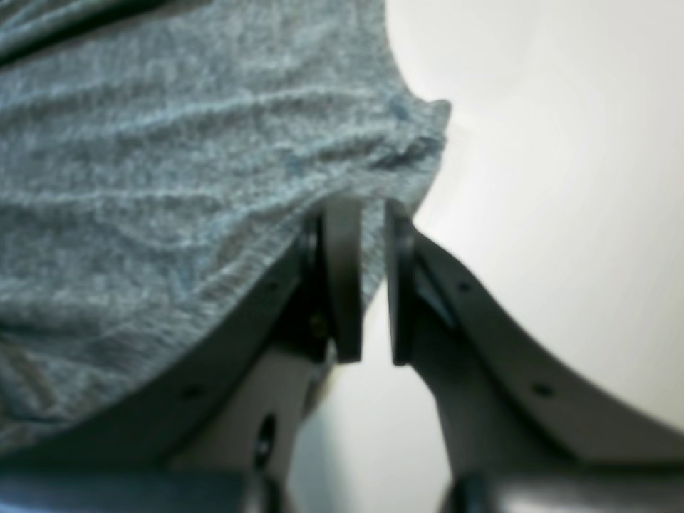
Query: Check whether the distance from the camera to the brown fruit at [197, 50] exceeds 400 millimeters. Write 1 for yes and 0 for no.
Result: I don't see any brown fruit in this image.
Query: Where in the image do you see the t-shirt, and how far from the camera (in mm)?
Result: [92, 178], 201 millimeters
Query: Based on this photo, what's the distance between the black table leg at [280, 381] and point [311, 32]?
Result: I don't see the black table leg anywhere in the frame.
